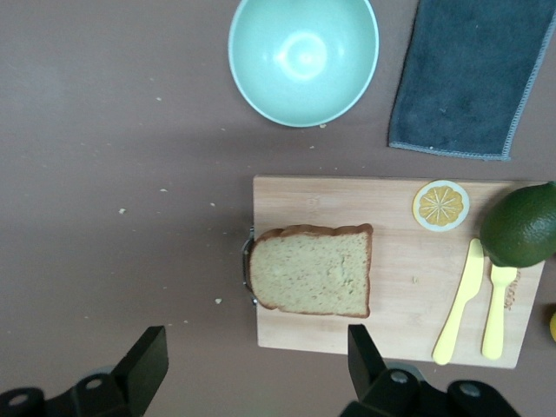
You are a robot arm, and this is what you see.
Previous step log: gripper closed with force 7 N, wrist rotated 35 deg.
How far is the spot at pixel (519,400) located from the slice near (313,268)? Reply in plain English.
13.3 inches
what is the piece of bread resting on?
the wooden cutting board
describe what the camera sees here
A wooden cutting board on a brownish-grey table holds bread, a citrus slice, a dark green avocado-like item and yellow utensils, with a bowl and a dark cloth nearby and black gripper fingers at the bottom edge.
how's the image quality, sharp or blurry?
fairly sharp, evenly lit
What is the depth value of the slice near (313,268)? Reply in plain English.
15.5 inches from the camera.
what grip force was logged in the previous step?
7 N
